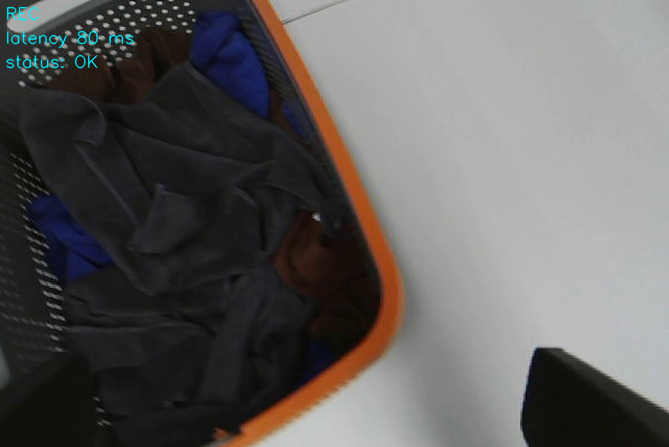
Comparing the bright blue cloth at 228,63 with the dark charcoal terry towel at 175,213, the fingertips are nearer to the dark charcoal terry towel.
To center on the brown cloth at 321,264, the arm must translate right.
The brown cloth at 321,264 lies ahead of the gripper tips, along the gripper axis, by 27 centimeters.
